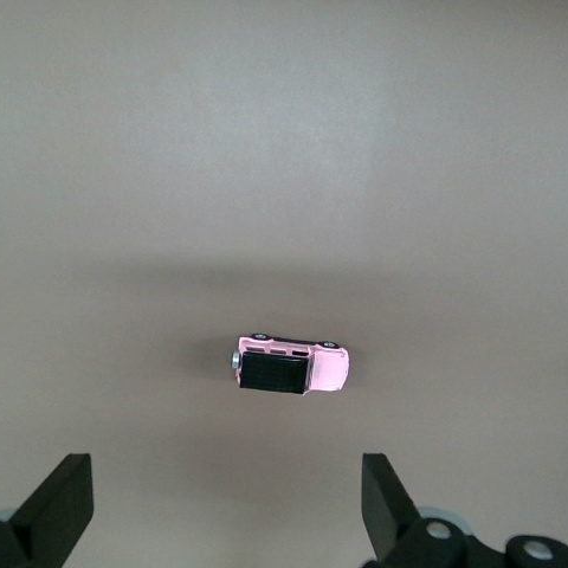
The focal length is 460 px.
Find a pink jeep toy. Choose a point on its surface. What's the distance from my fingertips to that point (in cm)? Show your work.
Where the fingertips would meet: pixel (228, 462), depth ≈ 16.4 cm
Pink jeep toy: pixel (268, 363), depth ≈ 48.6 cm
Forward = object depth − fingertip depth = 48.6 − 16.4 = 32.2 cm
Right of the fingertips ≈ 2.2 cm
Down from the fingertips ≈ 1.7 cm
Straight-line distance = √(forward² + right² + down²) = √(32.2² + 2.2² + 1.7²) = 32.3 cm
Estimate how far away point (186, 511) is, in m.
0.584
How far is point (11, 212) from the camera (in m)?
0.506
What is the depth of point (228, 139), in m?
0.484
